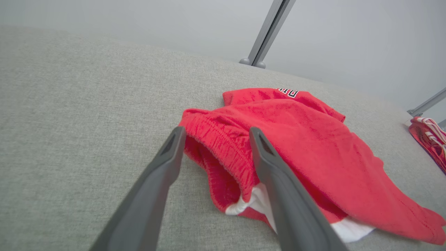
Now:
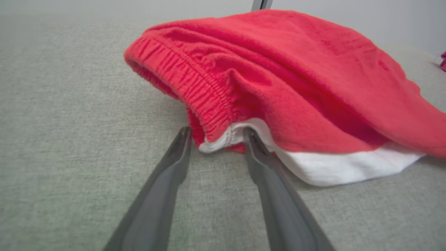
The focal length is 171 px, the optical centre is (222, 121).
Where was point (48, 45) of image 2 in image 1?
[72, 85]
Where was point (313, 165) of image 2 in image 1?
hidden
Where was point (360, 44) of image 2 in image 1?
[339, 133]
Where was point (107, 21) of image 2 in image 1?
[126, 58]
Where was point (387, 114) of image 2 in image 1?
[350, 197]
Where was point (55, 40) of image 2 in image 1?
[78, 79]
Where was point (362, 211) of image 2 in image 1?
out of view
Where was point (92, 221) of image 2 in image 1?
out of view
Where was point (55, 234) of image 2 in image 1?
out of view
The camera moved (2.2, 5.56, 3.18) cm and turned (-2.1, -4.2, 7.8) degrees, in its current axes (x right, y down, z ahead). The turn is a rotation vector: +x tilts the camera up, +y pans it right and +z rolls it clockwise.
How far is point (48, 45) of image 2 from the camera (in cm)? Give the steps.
Match in image 1: (72, 85)
Lens distortion: too large to triangulate
Depth by eye ≈ 17.2 cm
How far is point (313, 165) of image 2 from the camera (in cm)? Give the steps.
Match in image 1: hidden, so can't triangulate
Depth by eye ≈ 9.8 cm
